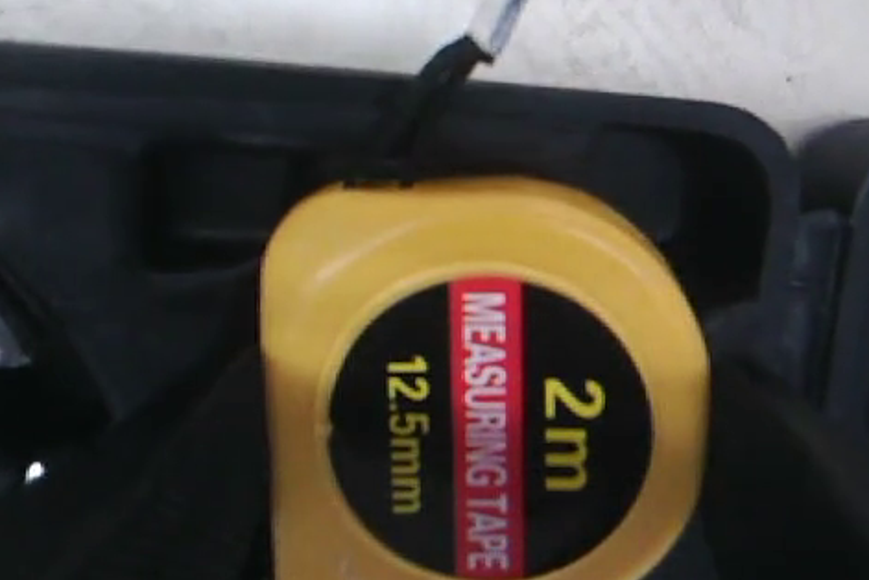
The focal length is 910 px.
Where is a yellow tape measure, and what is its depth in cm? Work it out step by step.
Position in the image: (489, 401)
Opposite edges: (269, 412), (708, 390)
Size in pixels = √((708 − 269)² + (412 − 390)²) = 440 px
Real size ≈ 5.5 cm
Depth = focal length × real size ÷ size in pixels = 910 × 5.5 ÷ 440 = 11.4 cm
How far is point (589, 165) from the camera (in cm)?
13.5
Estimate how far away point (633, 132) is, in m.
0.134
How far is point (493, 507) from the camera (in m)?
0.116
